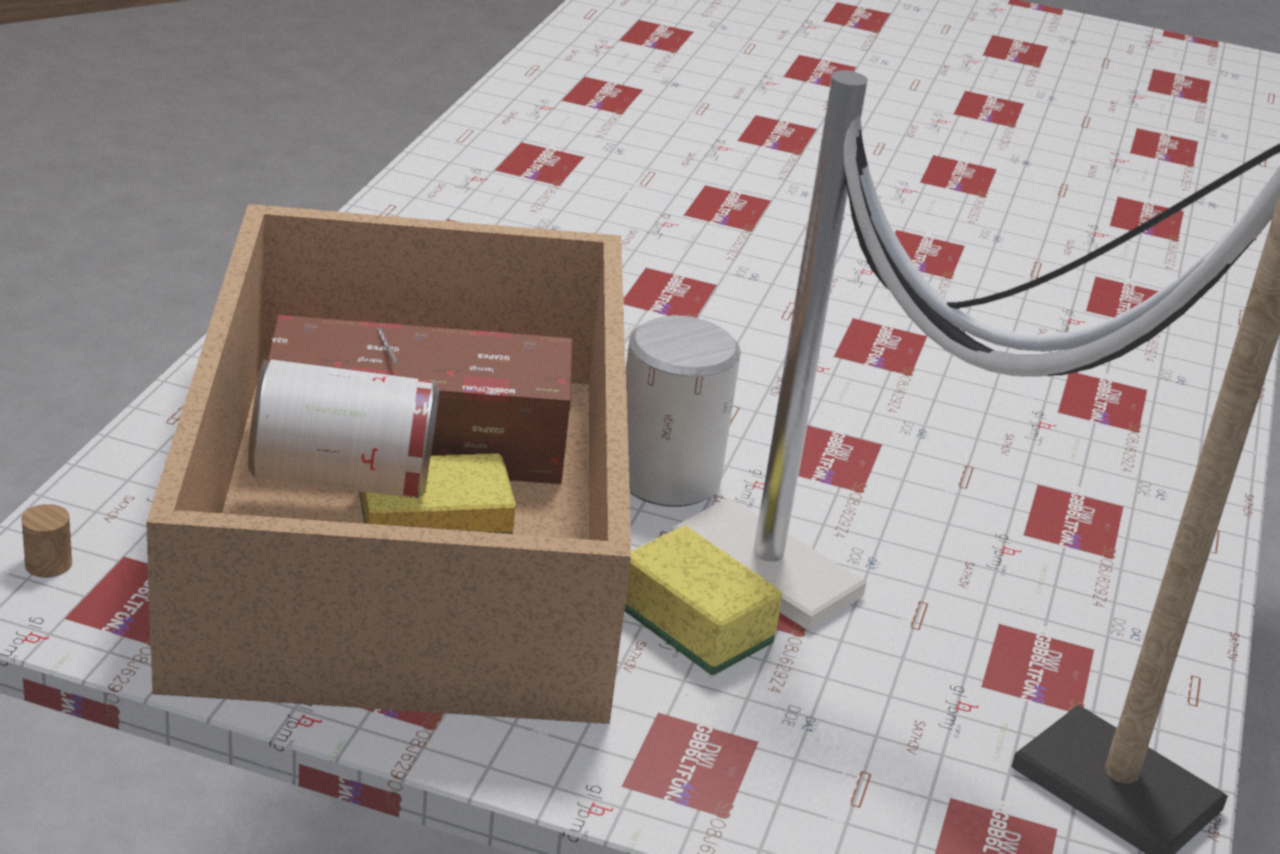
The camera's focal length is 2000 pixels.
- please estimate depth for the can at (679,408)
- about 129.3 cm
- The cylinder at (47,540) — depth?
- about 119.3 cm
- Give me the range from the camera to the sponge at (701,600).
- about 118.9 cm
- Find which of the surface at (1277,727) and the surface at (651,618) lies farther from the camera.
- the surface at (1277,727)
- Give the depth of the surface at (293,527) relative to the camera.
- about 107.5 cm
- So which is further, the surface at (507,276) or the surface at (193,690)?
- the surface at (507,276)
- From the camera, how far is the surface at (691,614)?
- about 118.9 cm
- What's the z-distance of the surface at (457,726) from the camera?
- about 113.3 cm
